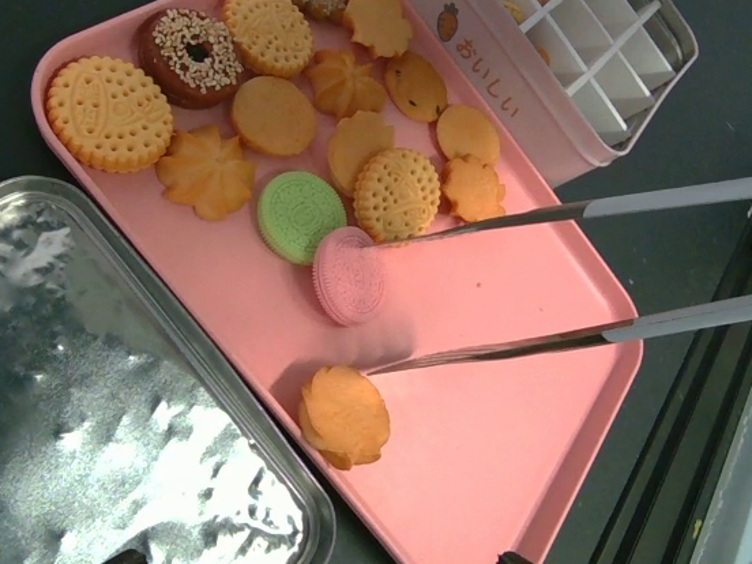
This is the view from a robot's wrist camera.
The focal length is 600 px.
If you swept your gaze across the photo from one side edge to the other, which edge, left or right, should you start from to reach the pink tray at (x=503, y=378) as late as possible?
left

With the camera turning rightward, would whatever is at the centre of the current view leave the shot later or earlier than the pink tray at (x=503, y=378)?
earlier

